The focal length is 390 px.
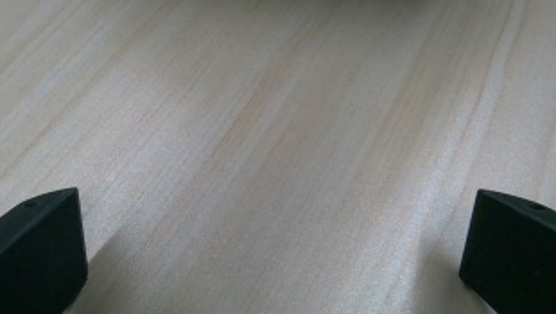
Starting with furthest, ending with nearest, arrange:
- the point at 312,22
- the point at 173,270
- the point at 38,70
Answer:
1. the point at 312,22
2. the point at 38,70
3. the point at 173,270

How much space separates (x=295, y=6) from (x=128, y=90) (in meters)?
0.068

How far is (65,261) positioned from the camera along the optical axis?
70 mm

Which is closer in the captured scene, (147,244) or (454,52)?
(147,244)

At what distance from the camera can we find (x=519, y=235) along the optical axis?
0.077 meters

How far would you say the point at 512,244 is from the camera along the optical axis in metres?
0.079

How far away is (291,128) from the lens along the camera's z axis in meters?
0.119

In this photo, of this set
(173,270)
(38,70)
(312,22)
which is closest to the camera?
(173,270)

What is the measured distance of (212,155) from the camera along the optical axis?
0.112m

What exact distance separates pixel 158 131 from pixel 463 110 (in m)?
0.095

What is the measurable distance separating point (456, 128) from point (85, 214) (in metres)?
0.111

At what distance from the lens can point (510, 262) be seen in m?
0.079

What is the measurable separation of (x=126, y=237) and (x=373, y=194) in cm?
6.8

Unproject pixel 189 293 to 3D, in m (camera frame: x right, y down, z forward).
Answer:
(-0.022, 0.034, 0.093)

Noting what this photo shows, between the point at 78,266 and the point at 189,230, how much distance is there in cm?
3.1

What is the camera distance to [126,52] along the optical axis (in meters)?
0.128

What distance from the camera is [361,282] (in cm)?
9.9

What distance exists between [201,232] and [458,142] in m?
0.080

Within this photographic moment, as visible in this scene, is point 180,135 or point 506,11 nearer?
point 180,135

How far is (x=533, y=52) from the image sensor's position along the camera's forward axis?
144 millimetres

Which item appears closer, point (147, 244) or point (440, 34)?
point (147, 244)

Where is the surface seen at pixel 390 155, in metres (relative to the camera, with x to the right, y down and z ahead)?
(0.032, 0.000, 0.118)

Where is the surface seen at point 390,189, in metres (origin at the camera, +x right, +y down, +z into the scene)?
(0.031, 0.009, 0.112)
